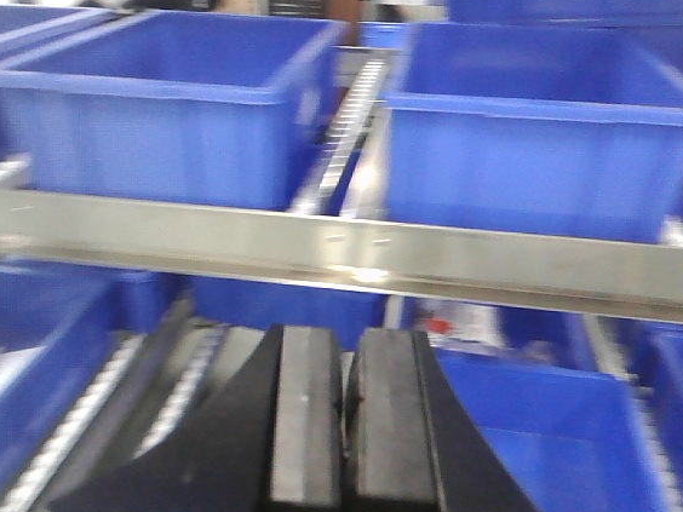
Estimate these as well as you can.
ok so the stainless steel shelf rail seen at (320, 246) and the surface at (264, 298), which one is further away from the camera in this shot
the surface at (264, 298)

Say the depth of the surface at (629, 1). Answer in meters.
~1.00 m

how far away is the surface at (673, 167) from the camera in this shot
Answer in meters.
~0.62 m

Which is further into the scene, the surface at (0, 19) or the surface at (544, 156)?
the surface at (0, 19)

